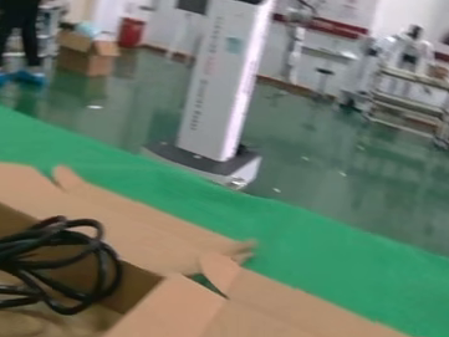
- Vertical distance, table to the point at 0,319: 0.0 centimeters
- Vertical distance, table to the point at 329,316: 5.4 centimeters
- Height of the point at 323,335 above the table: 5.1 centimeters
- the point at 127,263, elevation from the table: 4.4 centimeters
